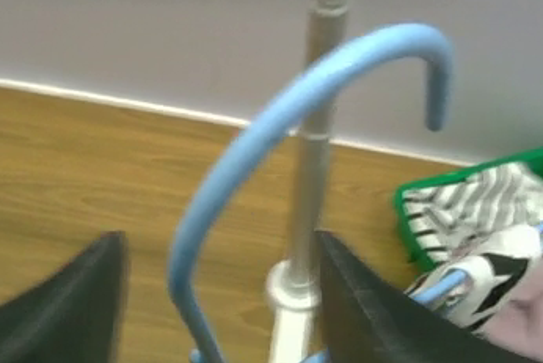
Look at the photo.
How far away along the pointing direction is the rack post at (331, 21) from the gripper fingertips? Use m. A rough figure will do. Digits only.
0.20
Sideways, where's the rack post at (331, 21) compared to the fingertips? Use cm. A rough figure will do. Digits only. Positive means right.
6
